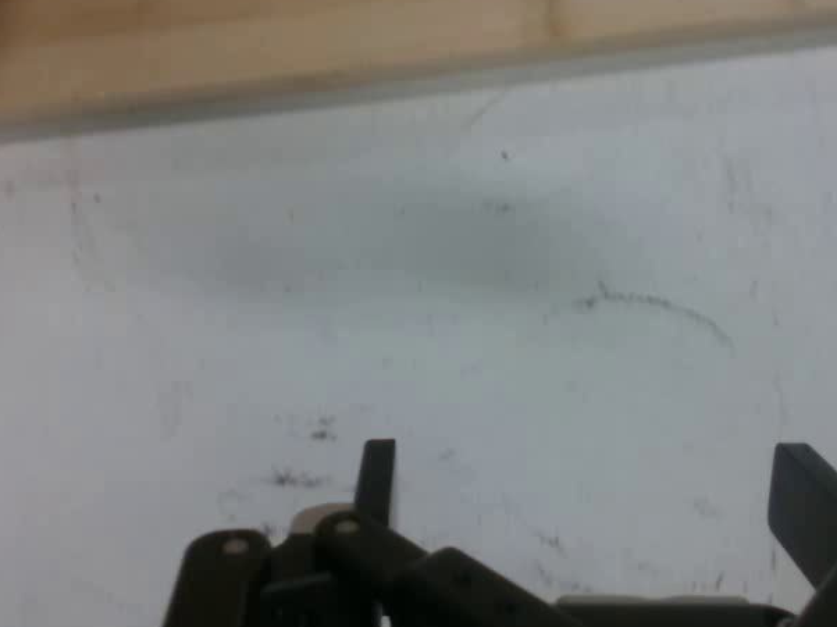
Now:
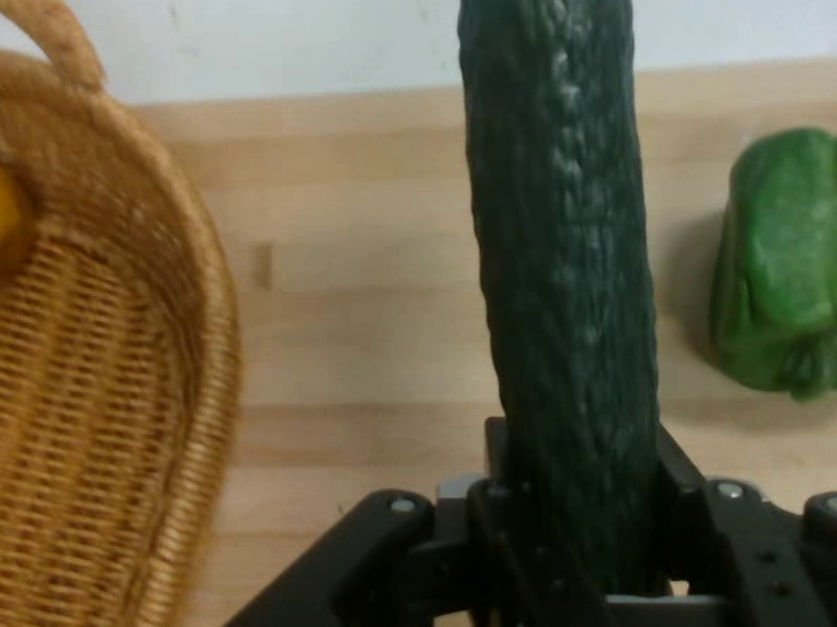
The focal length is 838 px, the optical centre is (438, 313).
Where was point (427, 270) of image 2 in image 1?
out of view
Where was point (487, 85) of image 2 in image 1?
moved
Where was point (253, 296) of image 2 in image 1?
out of view
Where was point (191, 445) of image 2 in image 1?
out of view
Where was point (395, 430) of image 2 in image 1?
out of view
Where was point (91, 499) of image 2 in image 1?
out of view
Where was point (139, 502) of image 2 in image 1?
out of view
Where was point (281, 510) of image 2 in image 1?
out of view
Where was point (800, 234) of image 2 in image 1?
out of view
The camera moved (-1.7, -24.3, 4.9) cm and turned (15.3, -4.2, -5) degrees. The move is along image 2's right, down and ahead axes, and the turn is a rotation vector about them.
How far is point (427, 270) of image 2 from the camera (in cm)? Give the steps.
Same point in image 1: out of view, so can't triangulate
Estimated depth: about 33.7 cm
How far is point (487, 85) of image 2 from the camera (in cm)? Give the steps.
Same point in image 1: it moved, so can't triangulate
Estimated depth: about 13.7 cm
